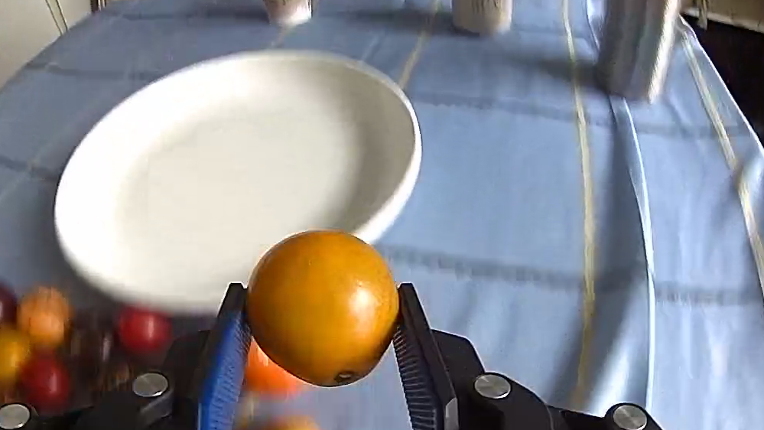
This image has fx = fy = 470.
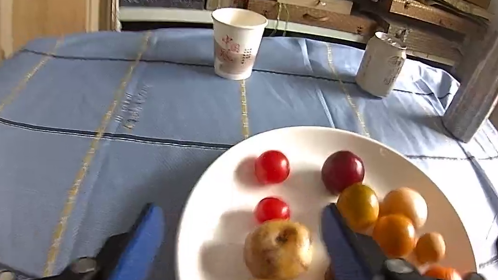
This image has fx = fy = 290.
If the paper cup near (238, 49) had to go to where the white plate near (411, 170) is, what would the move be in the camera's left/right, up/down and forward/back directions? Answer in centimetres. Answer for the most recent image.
Right: 17.8 centimeters, down: 14.6 centimeters, back: 10.1 centimeters

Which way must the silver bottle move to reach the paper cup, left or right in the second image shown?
Left

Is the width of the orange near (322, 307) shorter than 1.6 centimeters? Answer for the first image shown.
No

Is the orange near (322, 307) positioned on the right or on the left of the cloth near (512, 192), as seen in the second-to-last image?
Left

